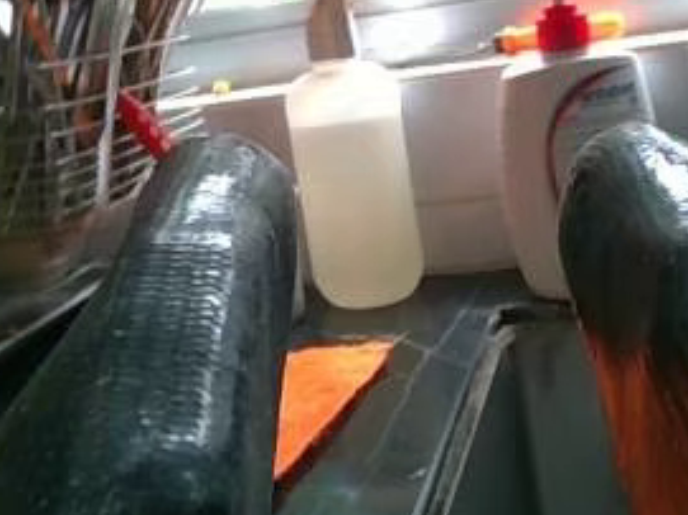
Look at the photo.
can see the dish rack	Yes.
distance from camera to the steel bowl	Steel bowl not visible.
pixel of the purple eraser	Purple eraser not found.
